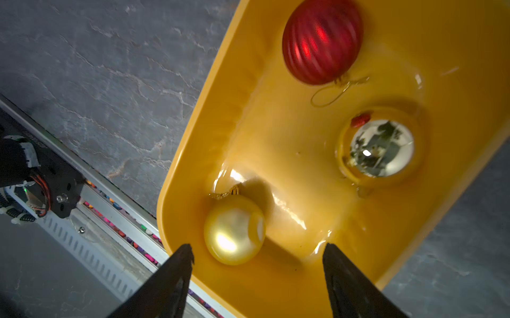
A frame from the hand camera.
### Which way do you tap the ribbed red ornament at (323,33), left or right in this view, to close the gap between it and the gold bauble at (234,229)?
left

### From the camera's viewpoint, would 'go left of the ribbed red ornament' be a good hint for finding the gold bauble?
yes

